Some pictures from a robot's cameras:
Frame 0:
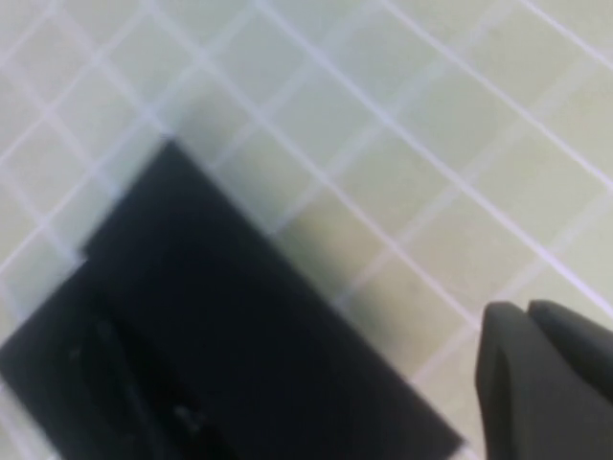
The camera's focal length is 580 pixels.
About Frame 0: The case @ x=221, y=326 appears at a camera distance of 23.5 cm.
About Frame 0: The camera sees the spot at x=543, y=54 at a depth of 26.5 cm.
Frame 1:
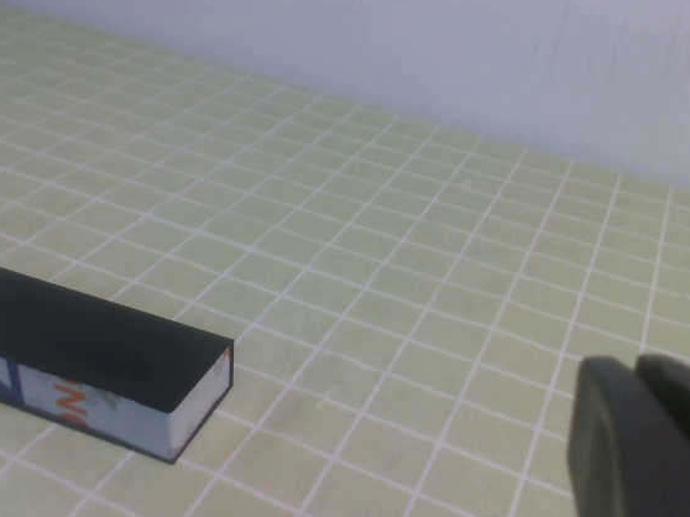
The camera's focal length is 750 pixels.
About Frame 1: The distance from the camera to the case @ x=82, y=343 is 41.9 cm.
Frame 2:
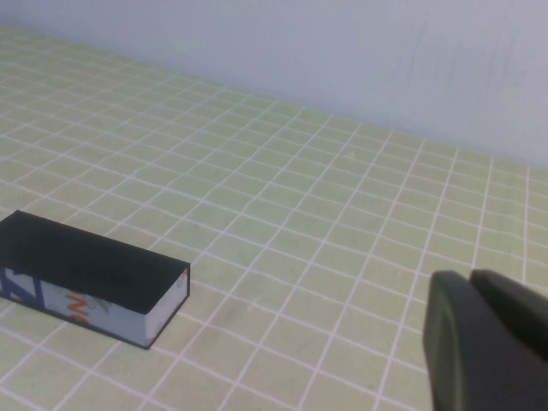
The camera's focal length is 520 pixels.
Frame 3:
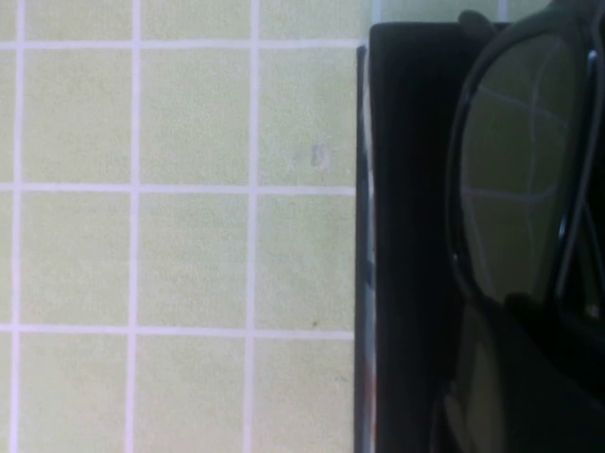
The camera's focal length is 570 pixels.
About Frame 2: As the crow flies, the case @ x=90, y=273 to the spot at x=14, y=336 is 7.3 cm.
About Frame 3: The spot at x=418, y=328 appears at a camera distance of 17.5 cm.
